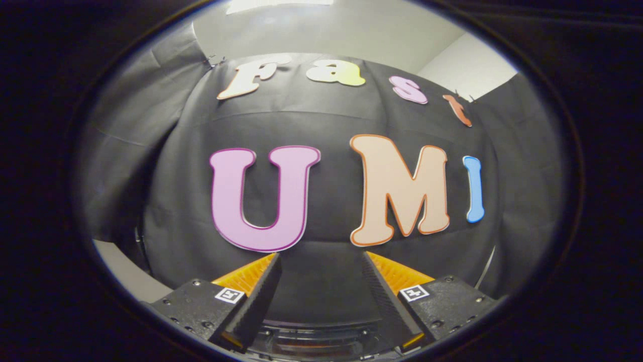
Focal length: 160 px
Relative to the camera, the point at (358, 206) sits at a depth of 37.2 cm.
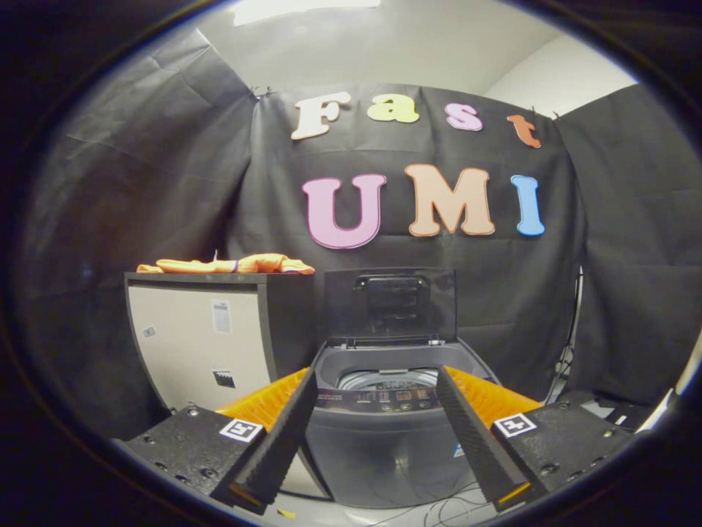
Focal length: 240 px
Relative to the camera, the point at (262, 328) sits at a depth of 31.4 cm.
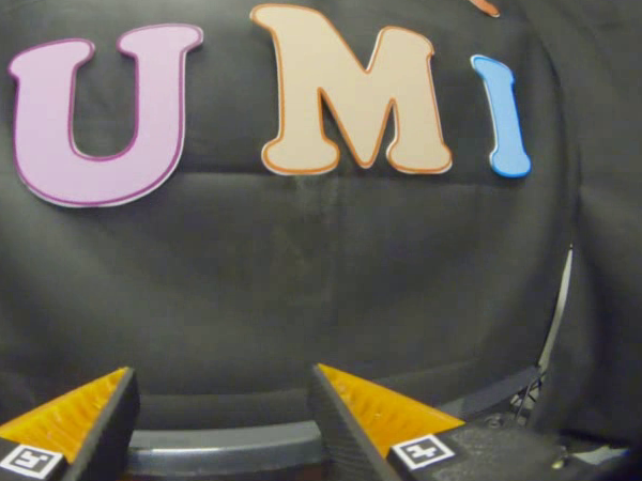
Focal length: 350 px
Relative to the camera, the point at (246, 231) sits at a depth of 45.8 cm.
